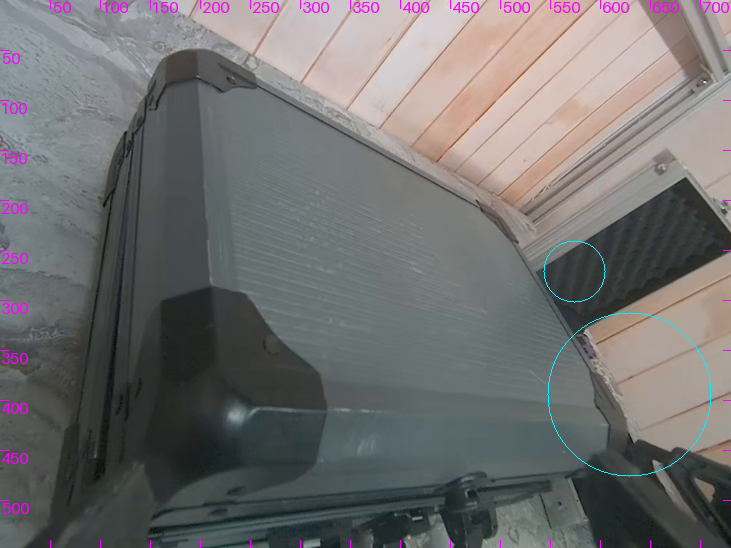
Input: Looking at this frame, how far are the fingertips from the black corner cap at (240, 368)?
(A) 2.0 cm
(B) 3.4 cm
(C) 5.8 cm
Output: (C)
